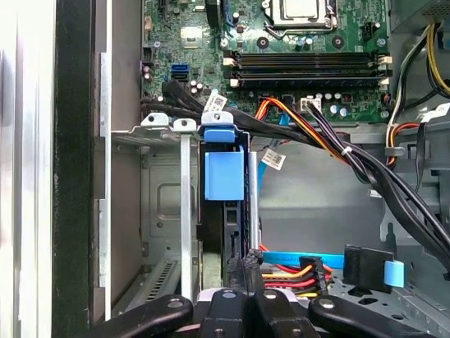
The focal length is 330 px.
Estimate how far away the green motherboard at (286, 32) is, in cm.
33.4
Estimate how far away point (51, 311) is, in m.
0.157
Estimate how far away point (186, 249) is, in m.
0.179
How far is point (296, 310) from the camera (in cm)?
10.2
